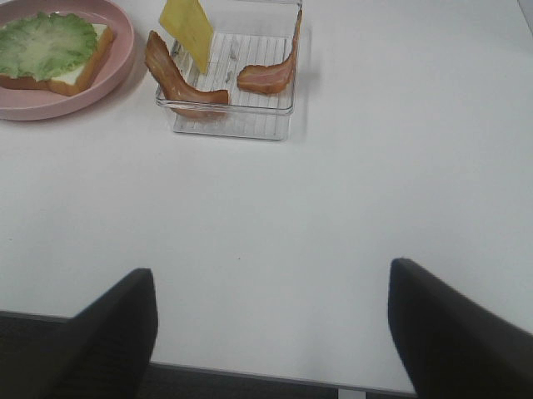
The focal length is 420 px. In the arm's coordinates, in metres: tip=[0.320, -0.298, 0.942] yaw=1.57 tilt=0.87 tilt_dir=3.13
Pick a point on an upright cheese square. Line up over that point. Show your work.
Upright cheese square: at (187, 28)
Going straight down, the gripper lands at: (257, 366)
Offset right in the picture ≈ -0.076 m
Offset up in the picture ≈ 0.338 m
Picture right, in the arm's axes = (cos(yaw), sin(yaw)) = (cos(1.57), sin(1.57)) = (0.001, 1.000)
Picture up, in the arm's axes = (-sin(yaw), cos(yaw)) = (-1.000, 0.001)
Move = offset right × picture right + offset up × picture up = -0.076 × (0.001, 1.000) + 0.338 × (-1.000, 0.001) = (-0.338, -0.076) m
Goal = tip + move = (0.320, -0.298) + (-0.338, -0.076) = (-0.018, -0.374) m
Distance to move = √((-0.338)² + (-0.076)²) = 0.346 m
Lined up before moving (within 0.02 m)? 0.346 ≥ 0.02, so no
